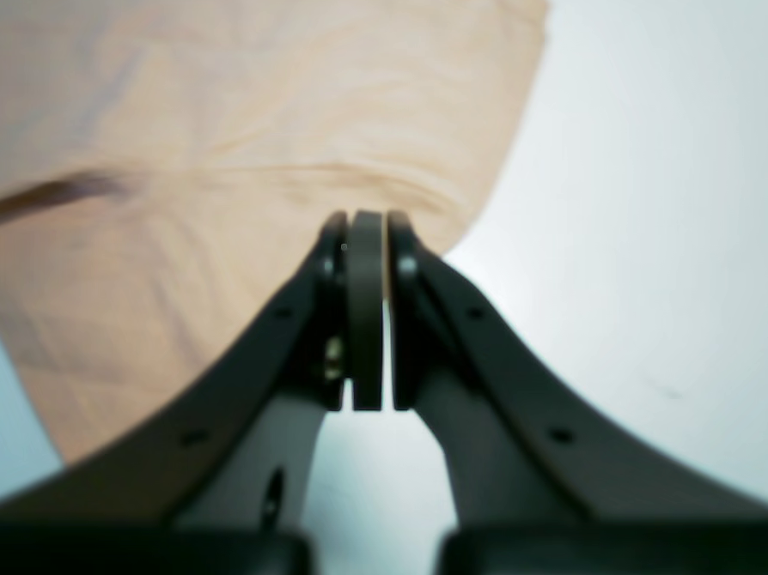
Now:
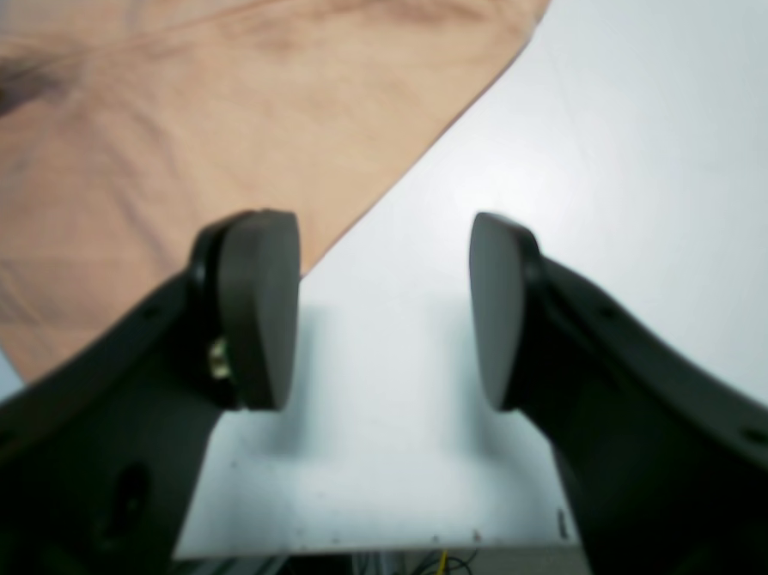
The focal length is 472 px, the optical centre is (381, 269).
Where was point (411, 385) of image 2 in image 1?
[356, 460]
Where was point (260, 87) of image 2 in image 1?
[281, 225]
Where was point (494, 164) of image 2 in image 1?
hidden
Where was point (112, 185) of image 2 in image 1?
[152, 274]
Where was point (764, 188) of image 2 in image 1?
[601, 353]
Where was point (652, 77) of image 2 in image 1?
[540, 270]
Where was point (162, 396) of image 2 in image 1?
on the gripper
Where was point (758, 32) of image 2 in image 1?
[604, 254]
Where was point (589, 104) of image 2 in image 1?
[500, 280]
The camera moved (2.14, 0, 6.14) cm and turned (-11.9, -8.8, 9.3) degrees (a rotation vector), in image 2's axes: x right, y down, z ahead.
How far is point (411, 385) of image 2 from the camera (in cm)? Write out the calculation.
Match in image 1: (356, 460)
Lens distortion: small
Corrected for the turn = (356, 460) rotated by (11.9, 8.8, -9.3) degrees = (450, 350)
Parallax in x = 450 - 411 = 39 px
Pixels from centre = 450 - 381 = 69 px
Depth = (focal length * move right - pixels from centre * move ahead) / parallax = (472 * 2.14 - 69 * 6.14) / 39 = (1010.08 - 423.66) / 39 = 586.42 / 39 = 15.0 cm
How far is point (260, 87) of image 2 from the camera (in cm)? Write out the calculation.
Match in image 1: (281, 225)
Lens distortion: small
Corrected for the turn = (281, 225) rotated by (11.9, 8.8, -9.3) degrees = (339, 137)
Parallax in x = 339 - 260 = 79 px
Pixels from centre = 339 - 381 = -42 px
Depth = (focal length * move right - pixels from centre * move ahead) / parallax = (472 * 2.14 - (-42) * 6.14) / 79 = (1010.08 - (-257.88)) / 79 = 1267.96 / 79 = 16.1 cm
